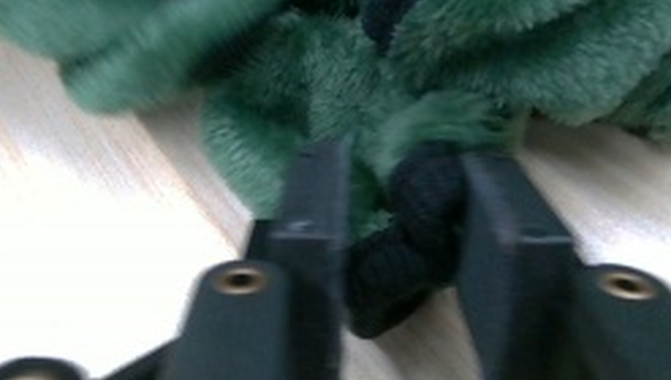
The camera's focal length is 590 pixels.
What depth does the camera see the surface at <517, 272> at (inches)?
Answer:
Approx. 2.7 in
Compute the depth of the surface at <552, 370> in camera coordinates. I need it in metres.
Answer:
Approx. 0.073 m
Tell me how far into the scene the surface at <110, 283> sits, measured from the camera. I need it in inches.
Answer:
Approx. 5.1 in
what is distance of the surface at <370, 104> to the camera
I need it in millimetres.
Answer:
Approx. 111 mm
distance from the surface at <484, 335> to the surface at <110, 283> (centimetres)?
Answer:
Approx. 8.5 cm
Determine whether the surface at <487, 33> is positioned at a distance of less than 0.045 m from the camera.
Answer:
Nope
